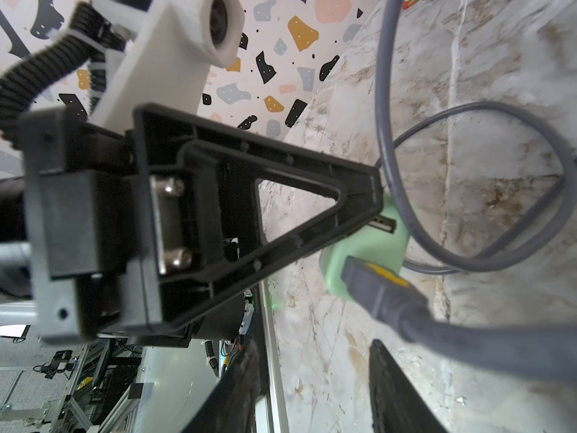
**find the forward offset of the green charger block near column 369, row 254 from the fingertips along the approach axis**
0.8 centimetres forward.

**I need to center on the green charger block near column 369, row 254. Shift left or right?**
The answer is right.

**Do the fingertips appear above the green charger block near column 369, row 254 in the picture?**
No.

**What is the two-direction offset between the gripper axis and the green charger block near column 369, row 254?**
Move 1.9 centimetres right and 3.8 centimetres up.

